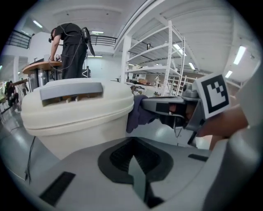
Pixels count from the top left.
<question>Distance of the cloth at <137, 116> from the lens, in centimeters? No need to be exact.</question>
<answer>16</answer>
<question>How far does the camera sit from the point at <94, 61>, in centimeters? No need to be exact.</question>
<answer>396</answer>
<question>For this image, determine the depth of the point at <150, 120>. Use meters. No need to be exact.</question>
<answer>0.17</answer>
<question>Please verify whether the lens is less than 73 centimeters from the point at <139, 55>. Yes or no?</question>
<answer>No.</answer>
